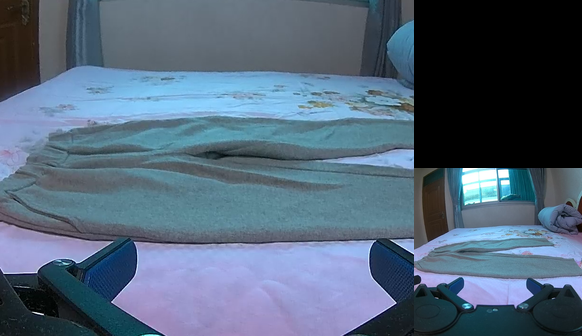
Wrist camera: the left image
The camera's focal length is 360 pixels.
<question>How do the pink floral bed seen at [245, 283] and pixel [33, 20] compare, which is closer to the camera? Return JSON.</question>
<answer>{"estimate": "pink floral bed seen at [245, 283]"}</answer>
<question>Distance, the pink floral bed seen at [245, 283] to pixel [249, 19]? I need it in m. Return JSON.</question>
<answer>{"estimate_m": 1.84}</answer>
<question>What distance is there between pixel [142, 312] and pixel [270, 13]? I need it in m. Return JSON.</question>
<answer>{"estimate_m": 1.91}</answer>
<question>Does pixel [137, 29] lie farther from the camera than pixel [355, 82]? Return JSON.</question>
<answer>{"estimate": true}</answer>
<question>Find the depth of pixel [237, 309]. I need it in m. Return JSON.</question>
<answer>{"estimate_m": 0.26}</answer>
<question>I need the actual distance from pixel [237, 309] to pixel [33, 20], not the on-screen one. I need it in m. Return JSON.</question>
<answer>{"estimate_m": 2.23}</answer>
